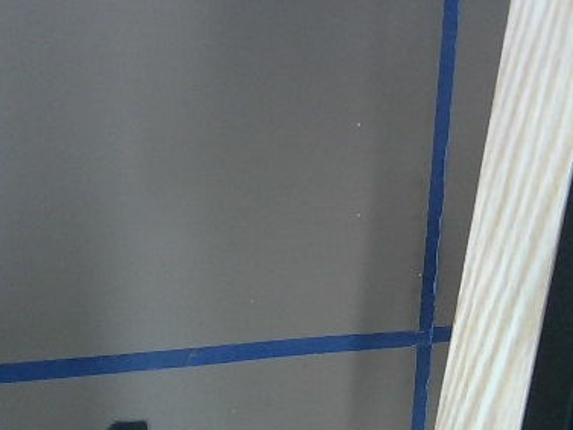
From the lens, the point at (212, 301) is about 14.6 in away.
The point at (383, 61) lies at roughly 15.1 in from the camera.
Of the point at (528, 290) and the point at (250, 137), nearest the camera position is the point at (528, 290).
The point at (212, 301) lies at a distance from the point at (383, 61) of about 6.2 in.
In the depth comparison of the point at (52, 178) and the point at (370, 354), the closer one is the point at (52, 178).
The range from the camera to the point at (53, 160) is 13.2 in.
Measured point to point, the point at (53, 160) and the point at (370, 354) are 7.9 in apart.
